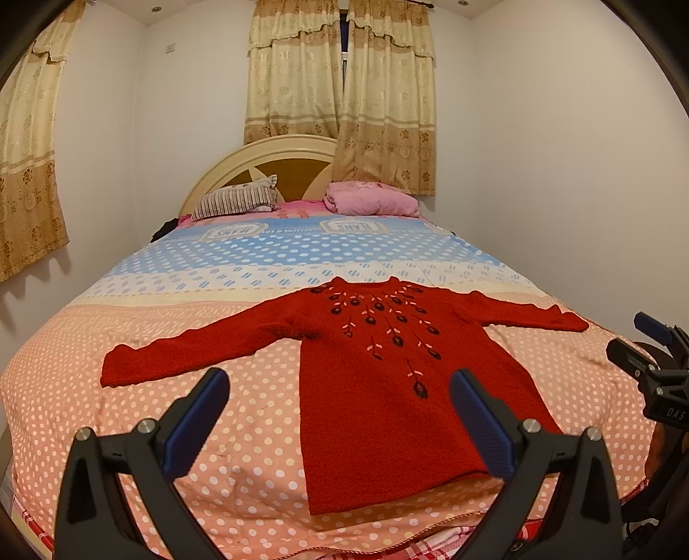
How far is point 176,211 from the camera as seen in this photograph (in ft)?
5.890

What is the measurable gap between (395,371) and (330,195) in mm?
1476

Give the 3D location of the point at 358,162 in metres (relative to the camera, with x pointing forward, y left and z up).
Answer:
(1.755, -0.161, 0.978)

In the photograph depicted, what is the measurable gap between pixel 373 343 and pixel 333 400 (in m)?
0.134

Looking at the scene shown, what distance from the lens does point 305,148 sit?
1.697 m

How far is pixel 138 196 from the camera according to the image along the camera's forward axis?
168.0cm

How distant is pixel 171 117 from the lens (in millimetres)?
1453

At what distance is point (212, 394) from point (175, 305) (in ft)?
1.800

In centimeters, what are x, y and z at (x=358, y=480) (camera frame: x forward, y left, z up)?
(22.1, -2.2, -18.5)

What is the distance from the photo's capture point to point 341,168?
176.1 centimetres

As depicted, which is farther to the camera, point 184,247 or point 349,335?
point 184,247

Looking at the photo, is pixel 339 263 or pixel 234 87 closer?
pixel 339 263

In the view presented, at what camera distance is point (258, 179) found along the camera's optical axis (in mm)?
1761

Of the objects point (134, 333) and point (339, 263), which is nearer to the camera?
point (134, 333)

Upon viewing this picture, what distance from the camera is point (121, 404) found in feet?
0.877

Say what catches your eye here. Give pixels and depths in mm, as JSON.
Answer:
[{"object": "small red knitted sweater", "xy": [388, 388], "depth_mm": 328}, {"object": "striped pillow", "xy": [237, 203], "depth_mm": 1564}, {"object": "bed", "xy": [247, 424], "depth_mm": 279}, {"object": "pink pillow", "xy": [370, 203], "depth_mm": 1467}]

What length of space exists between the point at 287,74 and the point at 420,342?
2.067 metres

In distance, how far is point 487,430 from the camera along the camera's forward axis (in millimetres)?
71
